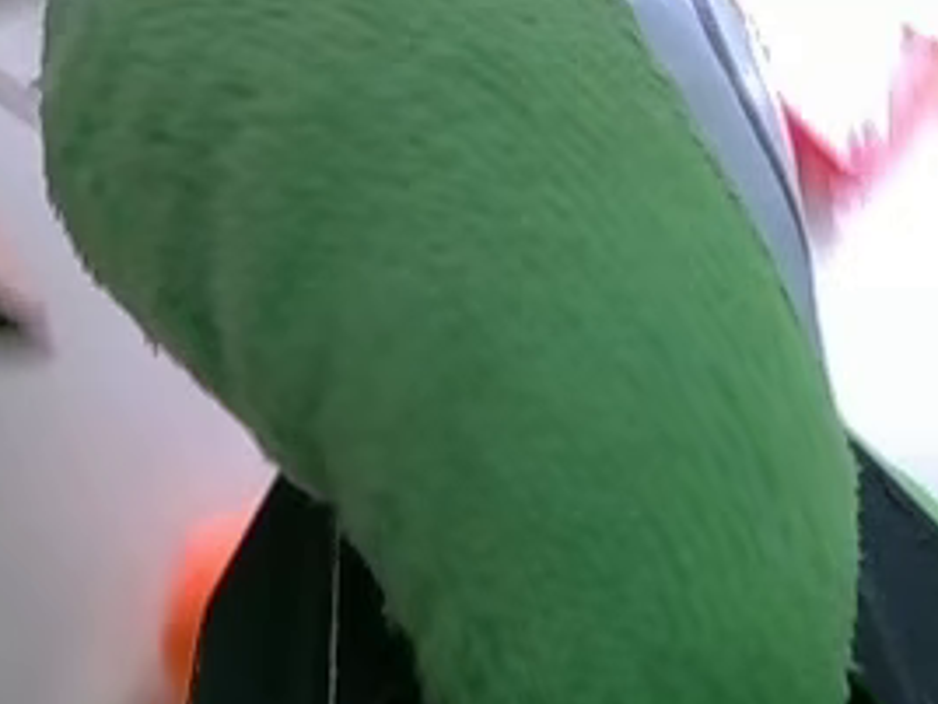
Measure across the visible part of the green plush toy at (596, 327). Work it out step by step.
Real span: about 2.7 cm
Opposite edges: (299, 478), (780, 235)
Span in the image = sqrt((780 - 299)^2 + (478 - 235)^2) = 539 px
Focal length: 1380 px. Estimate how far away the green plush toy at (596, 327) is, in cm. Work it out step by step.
Depth = focal length * real span / span in the image = 1380 * 2.7 / 539 = 6.9 cm
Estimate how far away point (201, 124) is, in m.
0.072
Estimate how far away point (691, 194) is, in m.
0.064
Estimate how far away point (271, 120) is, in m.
0.069
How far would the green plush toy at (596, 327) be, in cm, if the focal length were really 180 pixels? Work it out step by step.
Depth = focal length * real span / span in the image = 180 * 2.7 / 539 = 0.9 cm
